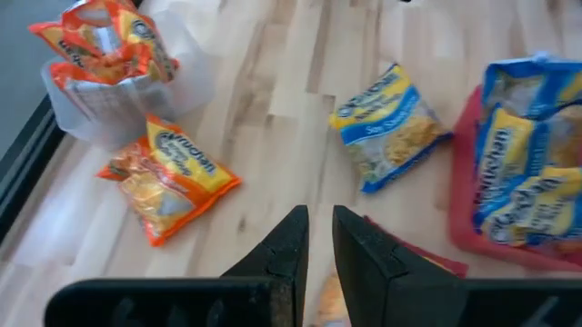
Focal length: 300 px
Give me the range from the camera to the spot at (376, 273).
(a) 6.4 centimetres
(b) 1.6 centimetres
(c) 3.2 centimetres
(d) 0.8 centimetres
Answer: a
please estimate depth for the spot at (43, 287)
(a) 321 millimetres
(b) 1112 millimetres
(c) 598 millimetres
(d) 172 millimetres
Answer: a
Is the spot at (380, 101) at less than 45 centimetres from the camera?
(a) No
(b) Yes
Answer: b
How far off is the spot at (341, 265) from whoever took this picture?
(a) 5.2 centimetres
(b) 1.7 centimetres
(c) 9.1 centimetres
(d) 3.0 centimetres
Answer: c
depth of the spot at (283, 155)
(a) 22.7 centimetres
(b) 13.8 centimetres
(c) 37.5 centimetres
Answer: c
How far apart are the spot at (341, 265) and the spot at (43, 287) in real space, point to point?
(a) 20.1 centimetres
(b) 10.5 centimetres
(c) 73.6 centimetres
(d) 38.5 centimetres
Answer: d
